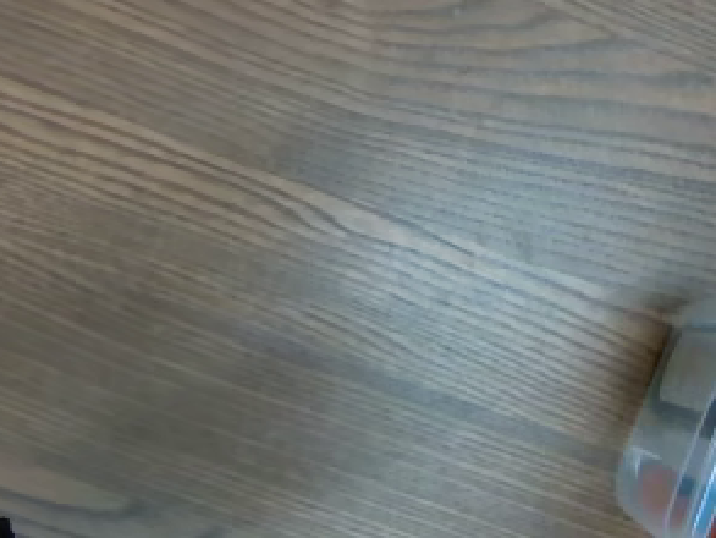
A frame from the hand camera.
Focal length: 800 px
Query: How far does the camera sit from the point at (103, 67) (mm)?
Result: 366 millimetres.
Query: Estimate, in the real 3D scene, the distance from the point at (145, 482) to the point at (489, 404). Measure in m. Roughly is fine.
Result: 0.16 metres.
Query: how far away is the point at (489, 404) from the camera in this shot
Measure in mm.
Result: 375 millimetres.
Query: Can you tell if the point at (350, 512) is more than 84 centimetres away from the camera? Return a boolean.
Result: False
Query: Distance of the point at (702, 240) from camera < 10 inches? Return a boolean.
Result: False
